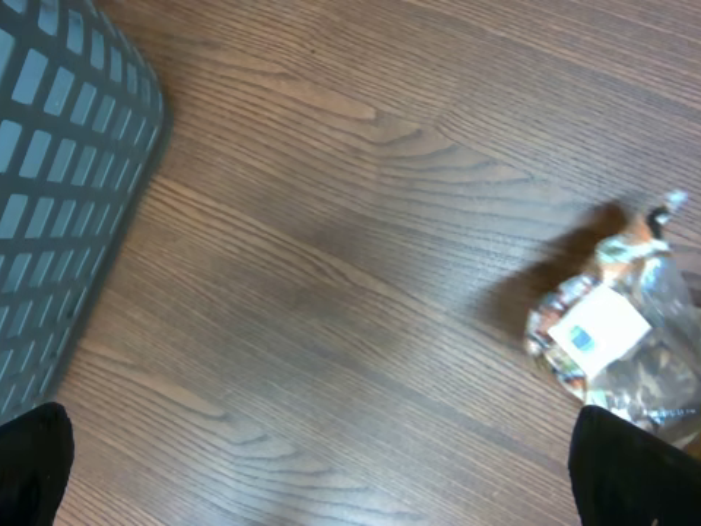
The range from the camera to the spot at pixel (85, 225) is 34 cm.
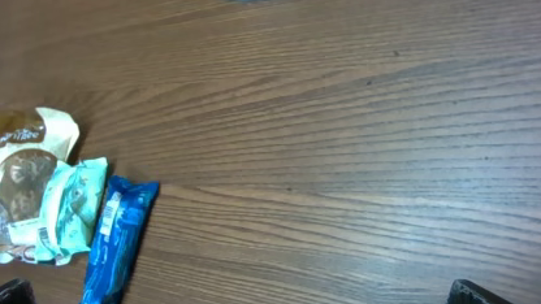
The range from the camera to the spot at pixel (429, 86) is 38 cm.
